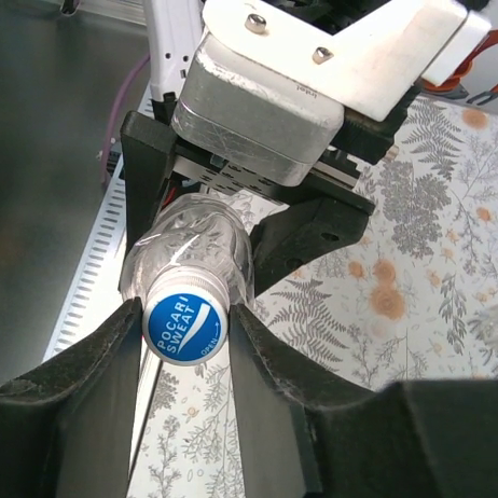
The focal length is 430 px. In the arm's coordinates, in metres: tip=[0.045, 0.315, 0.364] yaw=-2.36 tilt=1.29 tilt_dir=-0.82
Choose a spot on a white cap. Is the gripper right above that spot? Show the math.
White cap: pixel (185, 306)
Spot straight below the gripper: (184, 311)
Error right in the image ≈ 0.000 m
Error up in the image ≈ -0.001 m
Image right, in the arm's axes = (cos(yaw), sin(yaw)) = (cos(-2.36), sin(-2.36)) = (-0.710, -0.704)
Image up, in the arm's axes = (-sin(yaw), cos(yaw)) = (0.704, -0.710)
Move = error right × image right + error up × image up = 0.000 × (-0.710, -0.704) + (-0.001) × (0.704, -0.710) = (-0.001, 0.001) m
New position = tip + move = (0.045, 0.315) + (-0.001, 0.001) = (0.044, 0.316) m
Length of the move = √((-0.001)² + 0.001²) = 0.001 m
Lined up (within 0.02 m)? 0.001 < 0.02, so yes
